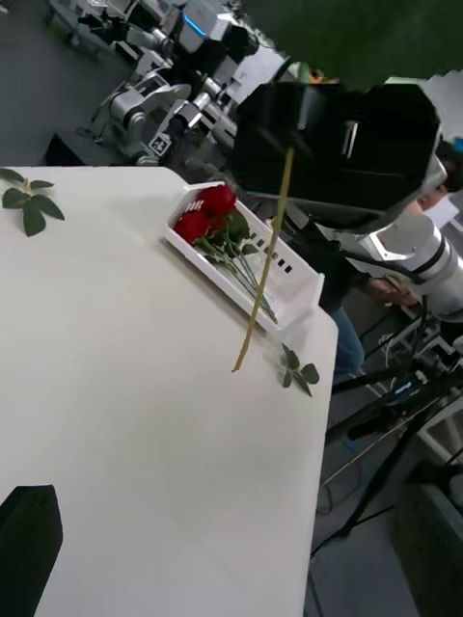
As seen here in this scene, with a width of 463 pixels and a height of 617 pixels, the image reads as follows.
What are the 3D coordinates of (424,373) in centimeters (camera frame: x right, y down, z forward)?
(66.5, 22.1, 127.9)

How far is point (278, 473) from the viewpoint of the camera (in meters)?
0.55

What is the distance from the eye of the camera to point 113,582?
1.053ft

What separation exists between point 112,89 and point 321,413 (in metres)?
4.68

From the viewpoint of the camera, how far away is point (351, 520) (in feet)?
5.26

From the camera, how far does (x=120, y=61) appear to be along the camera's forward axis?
215.83 inches

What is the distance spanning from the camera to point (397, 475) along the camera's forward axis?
7.934 ft

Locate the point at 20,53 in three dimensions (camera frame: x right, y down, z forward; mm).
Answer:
(-1791, -2198, 3211)

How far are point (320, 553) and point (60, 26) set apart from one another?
5965 mm

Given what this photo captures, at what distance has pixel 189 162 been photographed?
4.08 meters

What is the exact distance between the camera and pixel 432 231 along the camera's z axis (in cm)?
39.8

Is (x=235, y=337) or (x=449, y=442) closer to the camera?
(x=235, y=337)

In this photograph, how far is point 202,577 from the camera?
0.37 metres

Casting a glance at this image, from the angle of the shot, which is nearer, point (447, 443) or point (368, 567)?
point (368, 567)

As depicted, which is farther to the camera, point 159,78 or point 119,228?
point 159,78

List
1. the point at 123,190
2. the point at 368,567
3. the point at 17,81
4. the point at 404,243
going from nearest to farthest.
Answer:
the point at 404,243 < the point at 123,190 < the point at 368,567 < the point at 17,81

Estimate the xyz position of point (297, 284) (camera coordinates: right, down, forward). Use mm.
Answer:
(179, -63, 994)

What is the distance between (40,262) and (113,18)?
1.87 metres

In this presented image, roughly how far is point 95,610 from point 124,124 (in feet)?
7.12

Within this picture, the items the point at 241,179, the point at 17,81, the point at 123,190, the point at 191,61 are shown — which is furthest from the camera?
the point at 17,81

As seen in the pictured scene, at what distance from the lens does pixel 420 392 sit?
48.31 inches

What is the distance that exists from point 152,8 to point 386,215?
661.8cm

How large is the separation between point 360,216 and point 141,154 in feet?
7.71
